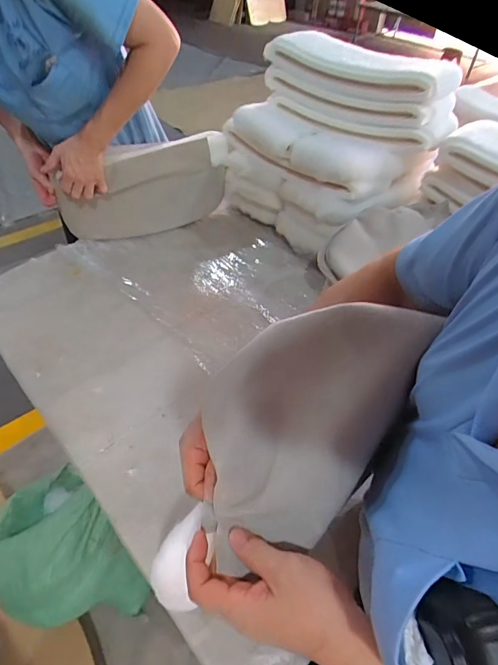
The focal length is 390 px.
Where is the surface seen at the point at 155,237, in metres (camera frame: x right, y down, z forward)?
(-0.265, -0.266, 1.109)

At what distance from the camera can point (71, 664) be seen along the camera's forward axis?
99.5 centimetres

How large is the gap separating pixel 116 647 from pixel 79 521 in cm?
56.6

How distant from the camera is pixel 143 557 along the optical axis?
0.579m

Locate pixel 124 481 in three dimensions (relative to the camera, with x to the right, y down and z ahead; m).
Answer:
(-0.201, 0.241, 0.635)

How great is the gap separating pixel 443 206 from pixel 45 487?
43.09 inches

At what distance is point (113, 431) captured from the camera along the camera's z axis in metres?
0.689

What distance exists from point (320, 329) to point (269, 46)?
925 millimetres

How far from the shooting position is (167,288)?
96.2cm

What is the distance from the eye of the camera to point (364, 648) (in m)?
0.286

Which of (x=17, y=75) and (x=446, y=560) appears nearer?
(x=446, y=560)

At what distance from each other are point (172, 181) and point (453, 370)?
3.002 feet

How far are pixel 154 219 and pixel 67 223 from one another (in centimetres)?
22.4

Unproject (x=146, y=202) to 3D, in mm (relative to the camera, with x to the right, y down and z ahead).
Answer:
(-270, -341, 1032)

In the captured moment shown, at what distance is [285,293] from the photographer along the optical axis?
95.9cm

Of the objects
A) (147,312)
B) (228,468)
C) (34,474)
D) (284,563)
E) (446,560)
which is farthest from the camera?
(34,474)

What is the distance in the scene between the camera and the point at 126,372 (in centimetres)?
77.3

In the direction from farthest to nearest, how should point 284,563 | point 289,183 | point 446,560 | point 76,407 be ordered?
point 289,183
point 76,407
point 284,563
point 446,560

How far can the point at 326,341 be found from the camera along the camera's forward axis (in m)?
0.375

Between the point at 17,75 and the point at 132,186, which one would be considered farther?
the point at 132,186

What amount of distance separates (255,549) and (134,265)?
80.5 cm

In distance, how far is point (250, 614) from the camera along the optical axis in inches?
11.89

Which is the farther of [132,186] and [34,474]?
[34,474]
